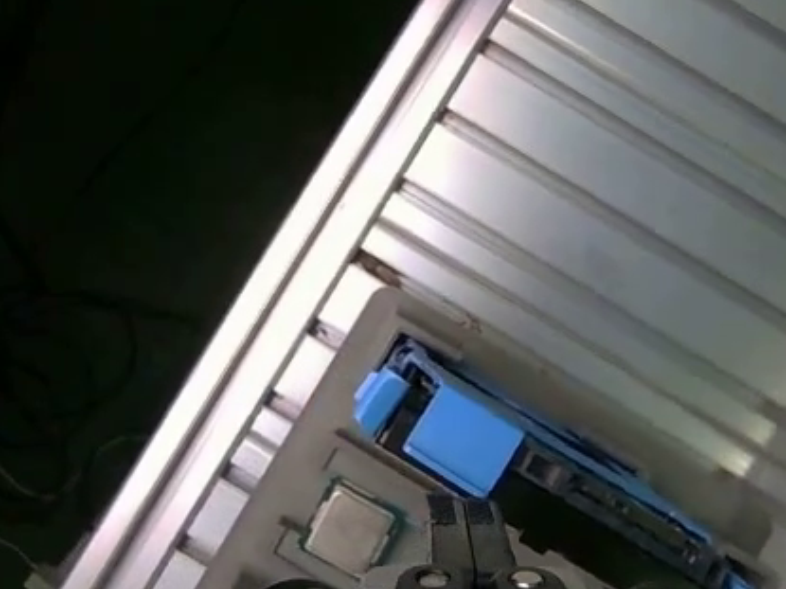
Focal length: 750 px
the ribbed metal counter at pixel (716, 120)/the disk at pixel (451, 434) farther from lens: the ribbed metal counter
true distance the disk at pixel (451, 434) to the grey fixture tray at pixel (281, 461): 6.8 inches
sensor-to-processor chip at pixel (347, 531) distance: 13.1 inches
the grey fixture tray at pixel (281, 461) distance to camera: 13.6 inches
